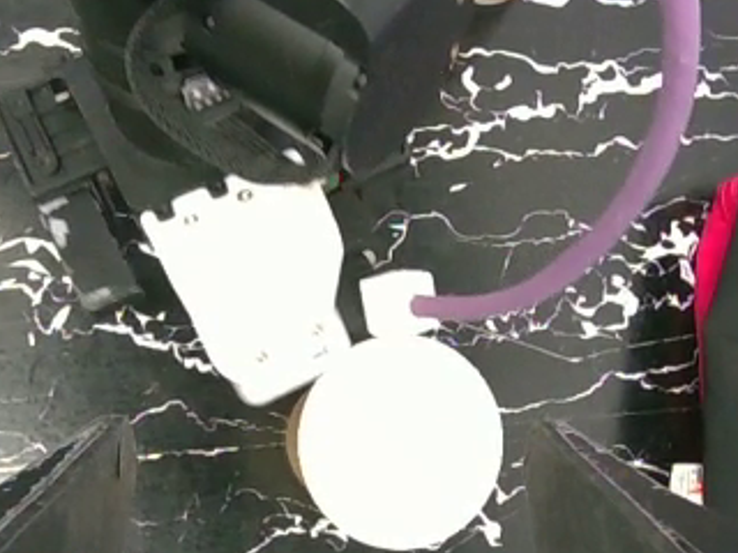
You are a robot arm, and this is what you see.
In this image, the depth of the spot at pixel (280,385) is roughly 30 centimeters.
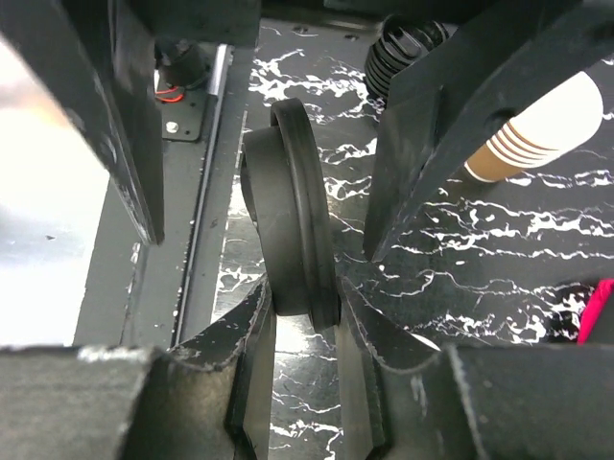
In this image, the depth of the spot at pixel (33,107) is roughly 51 centimeters.
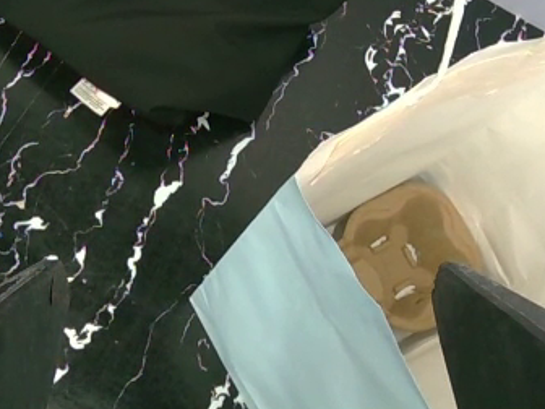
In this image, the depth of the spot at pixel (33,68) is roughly 50 centimeters.
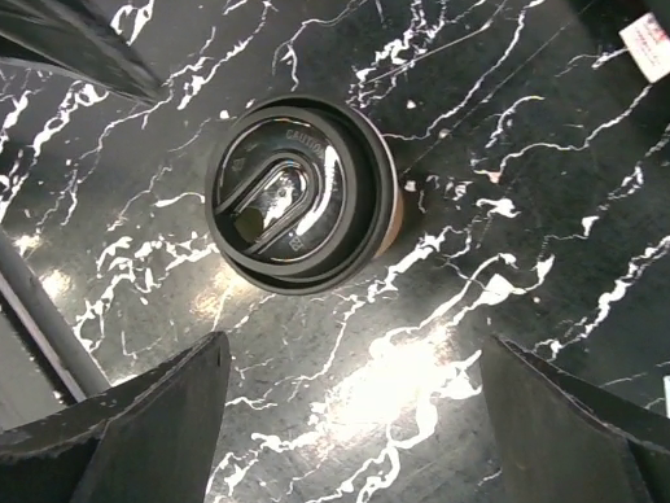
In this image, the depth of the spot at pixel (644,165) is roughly 27 centimeters.
